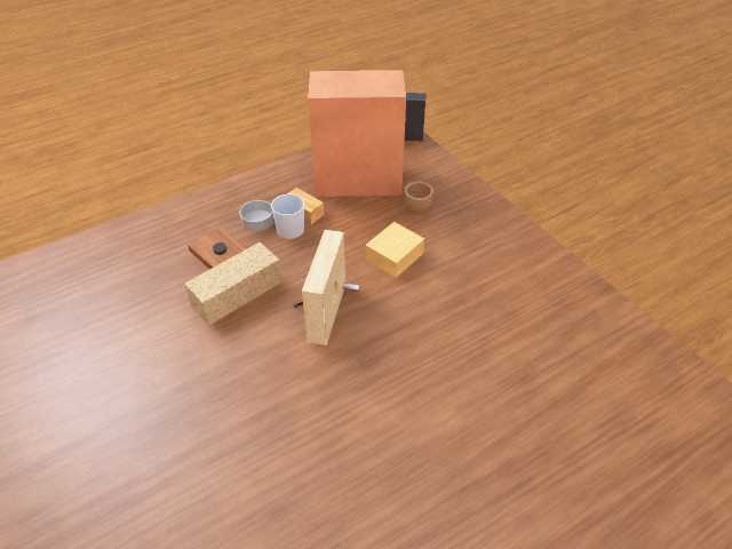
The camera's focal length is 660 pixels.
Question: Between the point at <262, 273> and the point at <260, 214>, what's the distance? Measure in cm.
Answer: 17 cm

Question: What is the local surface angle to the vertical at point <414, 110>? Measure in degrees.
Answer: 0 deg

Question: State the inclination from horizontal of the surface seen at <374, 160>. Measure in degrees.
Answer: 90 deg

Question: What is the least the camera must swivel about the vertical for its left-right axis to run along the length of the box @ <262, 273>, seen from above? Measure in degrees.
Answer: 41 deg

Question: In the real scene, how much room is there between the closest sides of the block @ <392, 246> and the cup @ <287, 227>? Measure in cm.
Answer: 11 cm

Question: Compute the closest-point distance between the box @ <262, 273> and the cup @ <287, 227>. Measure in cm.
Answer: 6 cm

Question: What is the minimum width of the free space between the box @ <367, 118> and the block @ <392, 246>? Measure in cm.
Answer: 10 cm

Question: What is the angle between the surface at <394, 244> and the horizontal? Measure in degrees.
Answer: 0 deg

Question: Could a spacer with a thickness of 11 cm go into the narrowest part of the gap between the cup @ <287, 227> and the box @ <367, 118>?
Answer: No

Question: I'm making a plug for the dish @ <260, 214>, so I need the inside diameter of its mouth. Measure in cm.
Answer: 5 cm

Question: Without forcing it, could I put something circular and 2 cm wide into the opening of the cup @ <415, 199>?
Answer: Yes

